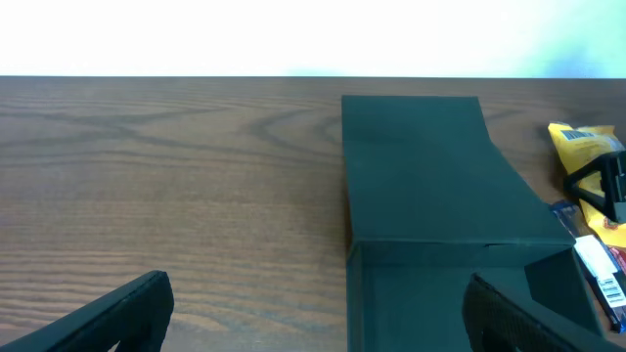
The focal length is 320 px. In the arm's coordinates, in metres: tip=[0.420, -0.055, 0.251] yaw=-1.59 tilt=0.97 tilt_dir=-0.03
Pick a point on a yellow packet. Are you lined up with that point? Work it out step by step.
Yellow packet: pixel (581, 143)
Where the gripper would land if lowered vertically: (309, 334)
Error right in the image ~ 0.324 m
Error up in the image ~ 0.207 m
Image right, in the arm's axes = (cos(yaw), sin(yaw)) = (cos(-1.59), sin(-1.59)) = (-0.019, -1.000)
Image up, in the arm's axes = (-sin(yaw), cos(yaw)) = (1.000, -0.019)
Move = error right * image right + error up * image up = 0.324 * (-0.019, -1.000) + 0.207 * (1.000, -0.019) = (0.201, -0.328) m
New position = tip + move = (0.420, -0.055) + (0.201, -0.328) = (0.621, -0.383) m
Distance to move = sqrt(0.201**2 + (-0.328)**2) = 0.385 m
Lined up (within 0.02 m)? 0.385 >= 0.02, so no
